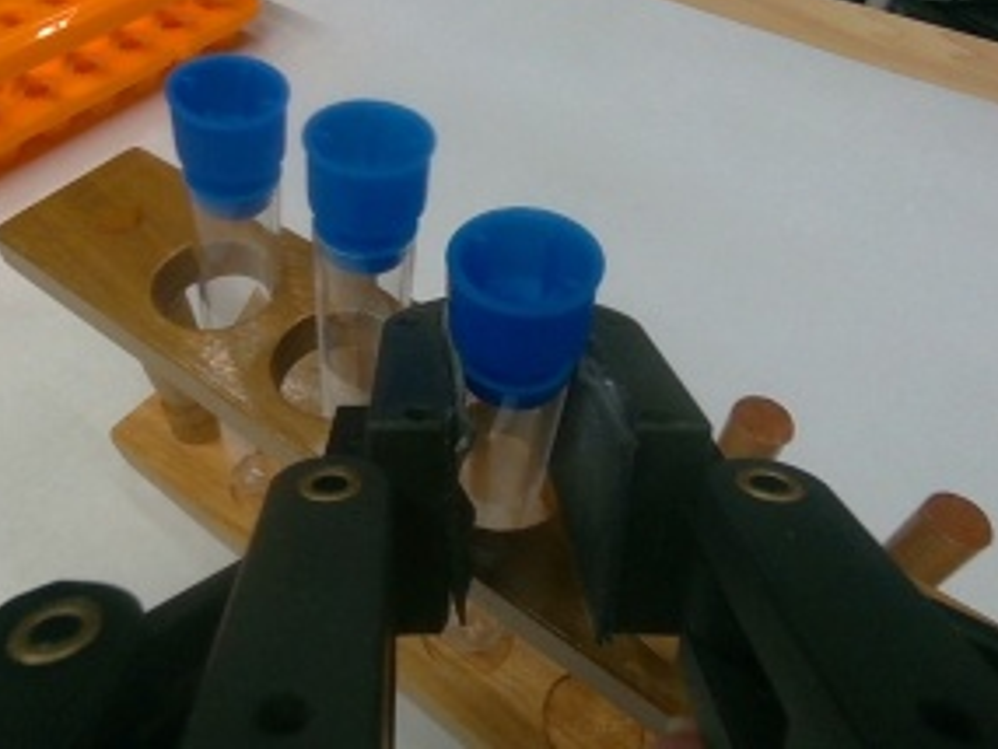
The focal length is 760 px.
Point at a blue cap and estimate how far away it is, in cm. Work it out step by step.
Position in the image: (527, 260)
Opposite edges: (527, 208), (527, 404)
Size in the image = 404 - 208 = 196 px
Physical size ≈ 2.1 cm
Depth = focal length · physical size / size in the image = 760 · 2.1 / 196 = 8.1 cm
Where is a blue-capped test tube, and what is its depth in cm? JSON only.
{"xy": [225, 89], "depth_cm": 10.6}
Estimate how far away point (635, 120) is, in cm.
30.9
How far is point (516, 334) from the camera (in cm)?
7.5
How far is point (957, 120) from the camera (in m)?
0.31
